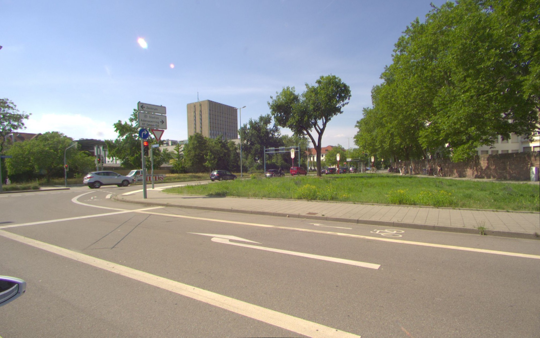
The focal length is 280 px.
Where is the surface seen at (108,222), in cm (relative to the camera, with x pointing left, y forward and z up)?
(511, 873, -148)

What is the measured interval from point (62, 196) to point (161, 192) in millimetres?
6438

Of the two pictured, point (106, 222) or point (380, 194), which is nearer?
point (106, 222)

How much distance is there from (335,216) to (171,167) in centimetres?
7386

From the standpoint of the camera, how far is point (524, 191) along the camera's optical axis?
46.4 feet

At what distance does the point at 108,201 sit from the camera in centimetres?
1537

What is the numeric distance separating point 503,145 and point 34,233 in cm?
7841

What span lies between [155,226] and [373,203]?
8015 millimetres

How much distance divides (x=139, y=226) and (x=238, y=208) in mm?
3996

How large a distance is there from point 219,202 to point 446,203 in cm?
922

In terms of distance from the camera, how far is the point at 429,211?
939 centimetres

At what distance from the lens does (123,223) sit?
858 cm

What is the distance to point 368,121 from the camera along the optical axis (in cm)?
5066

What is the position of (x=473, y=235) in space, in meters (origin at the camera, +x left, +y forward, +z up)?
(-5.01, 6.82, -1.45)

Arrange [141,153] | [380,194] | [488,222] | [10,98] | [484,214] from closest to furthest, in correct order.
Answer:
1. [488,222]
2. [484,214]
3. [380,194]
4. [141,153]
5. [10,98]

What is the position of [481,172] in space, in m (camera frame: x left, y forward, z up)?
(-21.75, 28.45, 0.12)

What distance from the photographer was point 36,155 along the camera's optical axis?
134 ft

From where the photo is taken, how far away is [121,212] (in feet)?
36.8

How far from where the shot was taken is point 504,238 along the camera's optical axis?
254 inches

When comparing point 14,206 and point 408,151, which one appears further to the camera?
point 408,151

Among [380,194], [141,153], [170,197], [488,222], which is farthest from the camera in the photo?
[141,153]

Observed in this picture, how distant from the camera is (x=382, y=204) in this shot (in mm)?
10852
